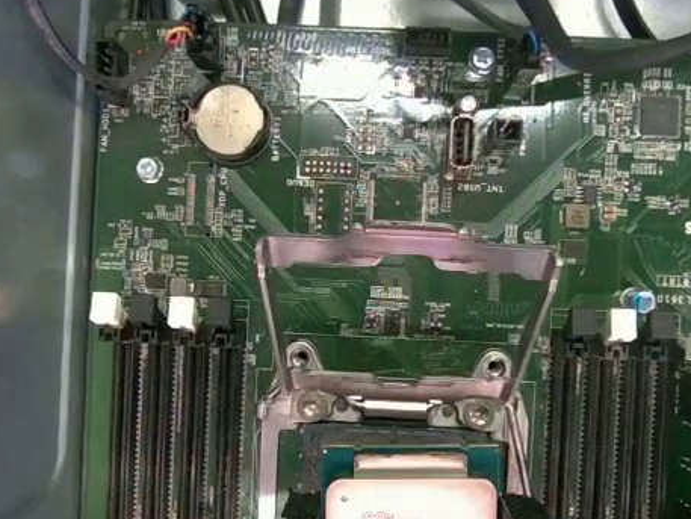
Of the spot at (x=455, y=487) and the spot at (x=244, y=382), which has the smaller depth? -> The spot at (x=455, y=487) is nearer.
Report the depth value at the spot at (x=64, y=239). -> The spot at (x=64, y=239) sits about 6.6 inches away.
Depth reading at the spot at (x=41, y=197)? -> Around 6.2 inches.
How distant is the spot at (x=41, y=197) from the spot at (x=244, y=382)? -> About 2.8 inches.
